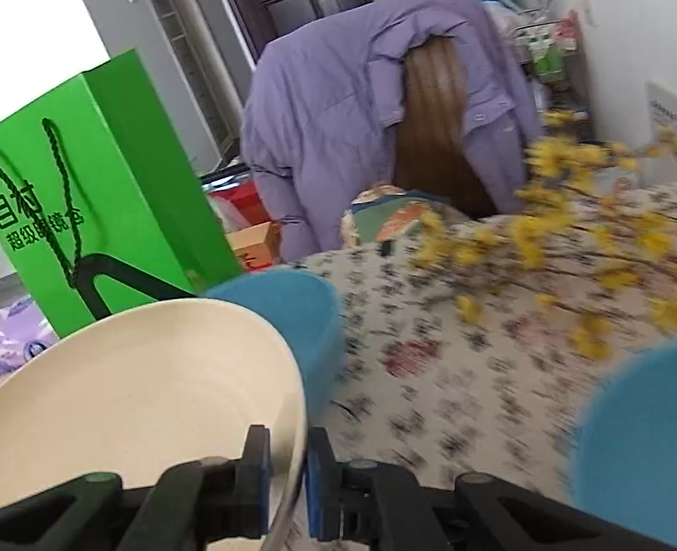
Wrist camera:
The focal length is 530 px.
Work out how far the spot at (257, 241) is from the camera's viewpoint. [cm] Format: JSON
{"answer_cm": 113.1}
Along the viewing direction, how far away is the spot at (230, 91), in cm? Format: JSON
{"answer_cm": 382.2}
Depth to the spot at (264, 348), please. [cm] Format: JSON
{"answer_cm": 18.0}
I need to know if the spot at (267, 168) is closer than 50 centimeters to the camera. Format: JSON
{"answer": false}
